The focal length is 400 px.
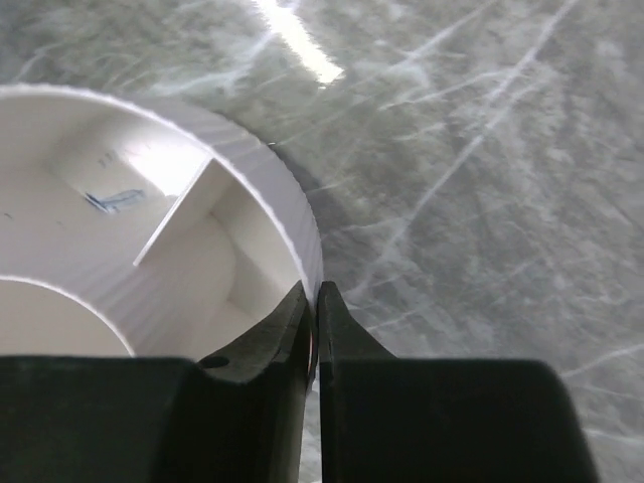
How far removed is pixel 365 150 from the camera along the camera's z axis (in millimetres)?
198

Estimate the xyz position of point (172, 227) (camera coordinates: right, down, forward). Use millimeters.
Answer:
(-66, -5, 165)

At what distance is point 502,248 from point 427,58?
0.336ft

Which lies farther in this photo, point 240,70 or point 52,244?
point 240,70

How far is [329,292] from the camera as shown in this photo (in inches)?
4.99

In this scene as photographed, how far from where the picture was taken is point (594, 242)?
20.3cm

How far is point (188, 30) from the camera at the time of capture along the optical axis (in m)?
0.187

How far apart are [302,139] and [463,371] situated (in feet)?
0.583

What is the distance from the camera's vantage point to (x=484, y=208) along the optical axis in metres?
0.202

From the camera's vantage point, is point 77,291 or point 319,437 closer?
point 319,437

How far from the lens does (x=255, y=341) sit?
0.288 ft

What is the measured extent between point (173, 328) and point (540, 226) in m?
0.182

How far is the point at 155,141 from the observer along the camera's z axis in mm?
195

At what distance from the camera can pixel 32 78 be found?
0.199 m

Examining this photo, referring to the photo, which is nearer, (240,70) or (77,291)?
(77,291)

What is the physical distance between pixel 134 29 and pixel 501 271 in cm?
22.1

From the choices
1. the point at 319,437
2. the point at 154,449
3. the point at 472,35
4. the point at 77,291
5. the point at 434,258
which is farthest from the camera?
the point at 434,258

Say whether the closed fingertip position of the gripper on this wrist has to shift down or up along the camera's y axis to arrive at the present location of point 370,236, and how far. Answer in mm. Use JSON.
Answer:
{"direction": "up", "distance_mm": 20}

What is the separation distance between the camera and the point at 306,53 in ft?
0.610

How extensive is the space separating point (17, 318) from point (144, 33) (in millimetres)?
139

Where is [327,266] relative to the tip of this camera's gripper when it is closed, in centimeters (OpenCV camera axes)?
(0.4, -0.4, 6.9)

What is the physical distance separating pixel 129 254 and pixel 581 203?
0.212m

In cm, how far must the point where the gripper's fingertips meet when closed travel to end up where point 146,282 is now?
6.6

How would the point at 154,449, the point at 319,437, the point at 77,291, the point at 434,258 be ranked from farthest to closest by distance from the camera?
1. the point at 434,258
2. the point at 77,291
3. the point at 319,437
4. the point at 154,449

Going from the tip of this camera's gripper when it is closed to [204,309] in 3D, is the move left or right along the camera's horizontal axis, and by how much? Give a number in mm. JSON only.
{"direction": "left", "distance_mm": 54}

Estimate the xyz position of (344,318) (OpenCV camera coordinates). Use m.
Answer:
(0.004, 0.021, 0.103)

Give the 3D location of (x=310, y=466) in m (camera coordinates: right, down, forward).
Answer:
(-0.004, 0.043, 0.074)
